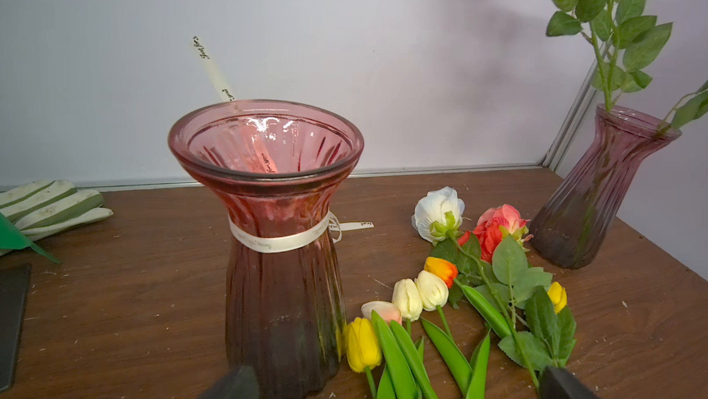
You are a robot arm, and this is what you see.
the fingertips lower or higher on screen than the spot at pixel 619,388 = higher
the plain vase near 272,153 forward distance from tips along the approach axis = 5in
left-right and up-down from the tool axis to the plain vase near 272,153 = left 3in, up 1in
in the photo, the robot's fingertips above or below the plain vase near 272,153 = below
